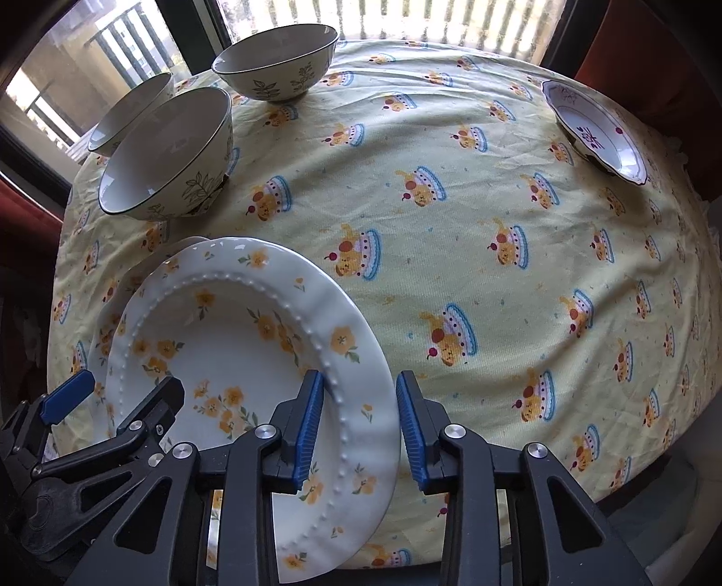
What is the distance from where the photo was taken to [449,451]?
2.85 inches

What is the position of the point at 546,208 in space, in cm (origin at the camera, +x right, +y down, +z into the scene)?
(16.3, -8.8, 19.0)

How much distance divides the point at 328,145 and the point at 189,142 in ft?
0.395

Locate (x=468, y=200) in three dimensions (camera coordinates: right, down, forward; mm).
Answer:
(85, -84, 192)

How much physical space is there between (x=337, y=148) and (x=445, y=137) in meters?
0.099

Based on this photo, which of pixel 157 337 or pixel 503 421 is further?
pixel 503 421

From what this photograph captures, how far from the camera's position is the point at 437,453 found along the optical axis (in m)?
0.071

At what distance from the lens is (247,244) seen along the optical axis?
0.410 feet

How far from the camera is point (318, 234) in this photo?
18.6cm

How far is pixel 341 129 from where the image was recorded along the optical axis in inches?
8.24

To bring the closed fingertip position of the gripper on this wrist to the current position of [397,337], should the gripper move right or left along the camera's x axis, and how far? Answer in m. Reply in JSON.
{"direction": "right", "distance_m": 0.023}

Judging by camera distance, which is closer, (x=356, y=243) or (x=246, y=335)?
(x=246, y=335)

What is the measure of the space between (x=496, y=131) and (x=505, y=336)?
0.203 meters

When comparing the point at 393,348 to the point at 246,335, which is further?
the point at 393,348

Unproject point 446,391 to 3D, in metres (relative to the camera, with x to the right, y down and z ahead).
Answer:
(0.055, 0.052, 0.164)

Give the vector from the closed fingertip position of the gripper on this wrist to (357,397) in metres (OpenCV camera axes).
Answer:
(-0.002, -0.001, -0.022)

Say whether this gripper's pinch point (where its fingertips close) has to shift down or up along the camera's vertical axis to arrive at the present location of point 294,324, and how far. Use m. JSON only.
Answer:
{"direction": "up", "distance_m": 0.030}

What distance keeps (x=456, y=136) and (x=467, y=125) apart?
2.5 cm

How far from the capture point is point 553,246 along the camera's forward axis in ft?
0.598

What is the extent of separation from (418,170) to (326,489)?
0.727 feet

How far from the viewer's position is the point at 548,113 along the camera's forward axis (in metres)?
0.222

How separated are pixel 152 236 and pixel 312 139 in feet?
0.546

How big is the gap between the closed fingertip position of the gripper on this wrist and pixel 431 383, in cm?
5.7

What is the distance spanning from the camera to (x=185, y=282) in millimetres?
126

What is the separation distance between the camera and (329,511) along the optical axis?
9.7 centimetres

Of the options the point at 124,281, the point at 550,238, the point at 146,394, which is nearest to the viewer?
the point at 146,394

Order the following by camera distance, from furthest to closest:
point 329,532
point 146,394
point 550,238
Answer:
point 550,238, point 146,394, point 329,532
